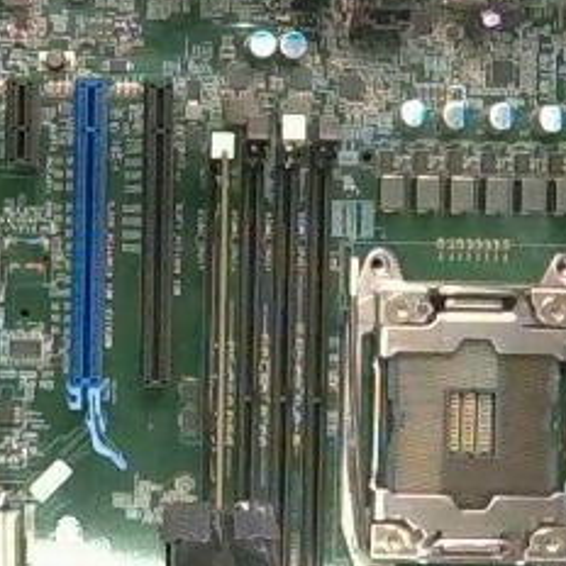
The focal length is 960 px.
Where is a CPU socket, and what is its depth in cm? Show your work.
Pixel: (472, 379)
Edges: (466, 561), (472, 283)
Apparent size = √((472 − 466)² + (561 − 283)²) = 278 px
Actual size ≈ 8.4 cm
Distance = focal length × actual size ÷ apparent size = 960 × 8.4 ÷ 278 = 29.0 cm
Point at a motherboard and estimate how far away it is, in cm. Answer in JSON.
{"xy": [228, 223], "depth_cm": 29.0}
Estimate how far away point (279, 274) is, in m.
0.289
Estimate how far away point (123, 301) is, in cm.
29.3
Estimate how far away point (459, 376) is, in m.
0.289
